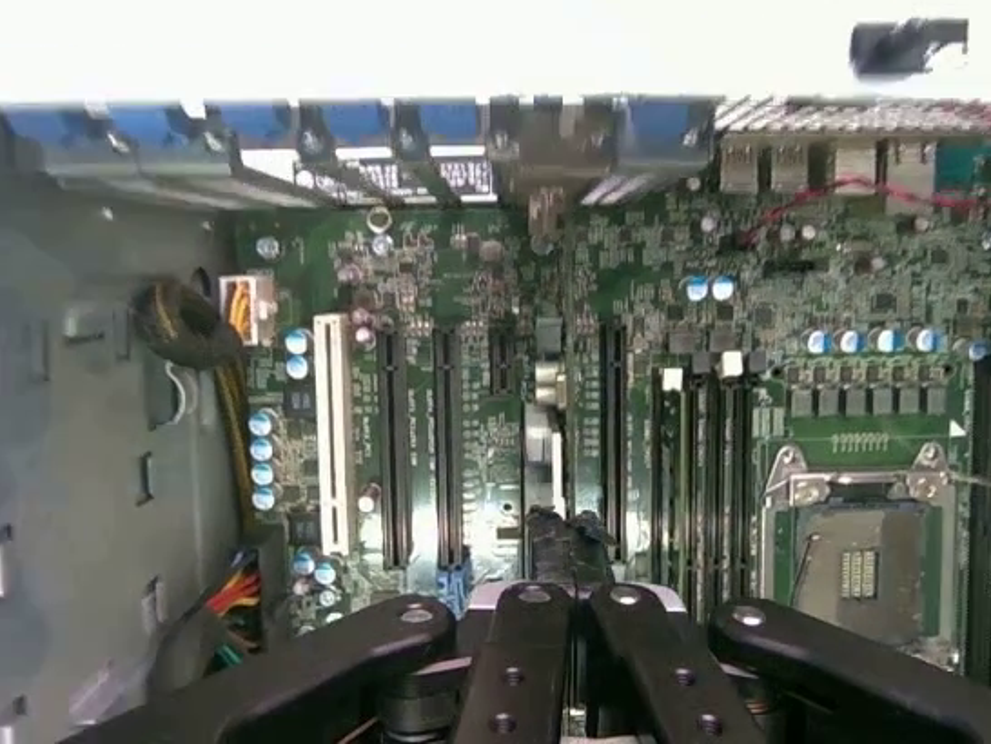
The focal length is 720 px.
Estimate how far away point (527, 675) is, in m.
0.085
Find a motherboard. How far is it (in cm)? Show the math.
Position in the image: (737, 362)
Opposite edges: (251, 402), (979, 402)
Size in the image = 979 - 251 = 728 px
True size: about 27.6 cm
Distance from the camera = focal length * true size / size in the image = 720 * 27.6 / 728 = 27.3 cm
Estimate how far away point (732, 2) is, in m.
0.113
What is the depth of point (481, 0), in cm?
11.1
